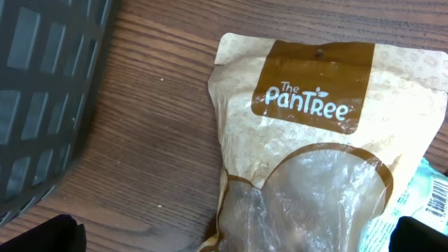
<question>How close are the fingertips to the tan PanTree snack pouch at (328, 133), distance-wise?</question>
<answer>12.3 centimetres</answer>
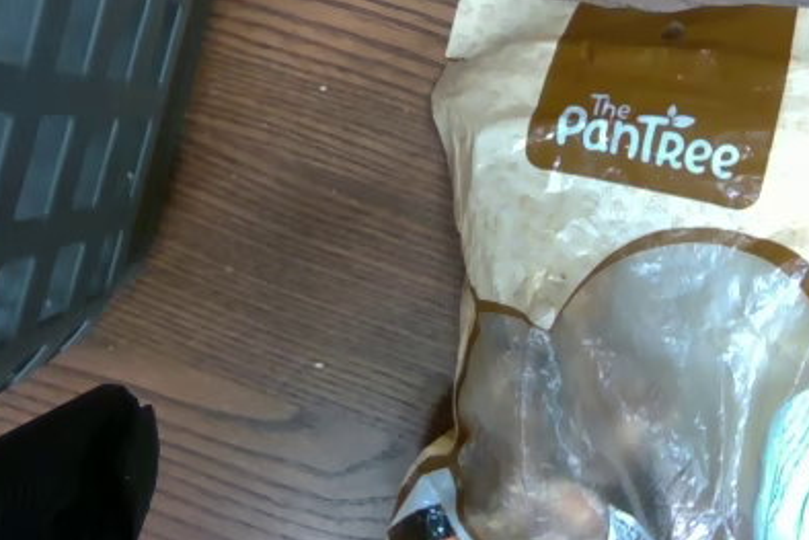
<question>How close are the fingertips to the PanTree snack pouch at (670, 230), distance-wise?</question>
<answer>12.0 centimetres</answer>
